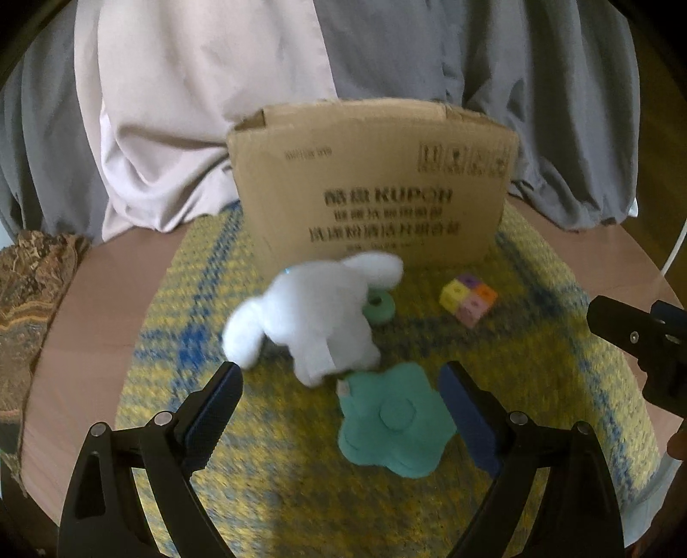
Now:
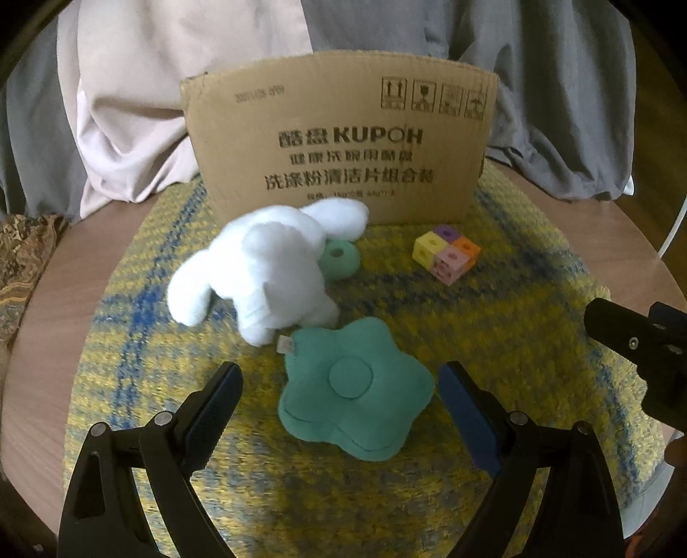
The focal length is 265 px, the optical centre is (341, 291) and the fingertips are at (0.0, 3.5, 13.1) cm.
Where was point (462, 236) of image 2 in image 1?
[482, 282]
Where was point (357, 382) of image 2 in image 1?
[403, 417]
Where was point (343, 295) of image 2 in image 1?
[382, 340]
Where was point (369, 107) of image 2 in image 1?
[407, 170]
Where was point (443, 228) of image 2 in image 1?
[466, 275]
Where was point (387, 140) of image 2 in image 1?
[421, 199]
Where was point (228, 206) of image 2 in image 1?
[274, 256]
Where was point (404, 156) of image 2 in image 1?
[434, 212]
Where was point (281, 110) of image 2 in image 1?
[327, 170]
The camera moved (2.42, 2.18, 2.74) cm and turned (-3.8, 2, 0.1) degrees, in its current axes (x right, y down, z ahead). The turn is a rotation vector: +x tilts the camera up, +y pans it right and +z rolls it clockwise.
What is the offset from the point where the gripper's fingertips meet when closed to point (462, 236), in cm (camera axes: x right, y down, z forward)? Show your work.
In image 1: (482, 282)
Lens distortion: too large to triangulate
Depth: about 19.5 cm
Right of the camera: about 9.8 cm
Down from the camera: about -4.5 cm
Offset = (right, down, depth) - fingertips = (9.8, -4.5, 19.5) - (0.0, 3.5, 13.1) = (9.8, -8.0, 6.4) cm
If I closed now, would that point be between the fingertips? no
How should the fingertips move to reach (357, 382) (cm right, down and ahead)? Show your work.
In image 1: (403, 417)
Lens distortion: too large to triangulate
Depth: about 11.9 cm
Right of the camera: about 0.7 cm
Down from the camera: about 4.3 cm
Offset = (right, down, depth) - fingertips = (0.7, 4.3, 11.9) - (0.0, 3.5, 13.1) = (0.7, 0.8, -1.2) cm
If I closed now, would that point be between the fingertips? yes
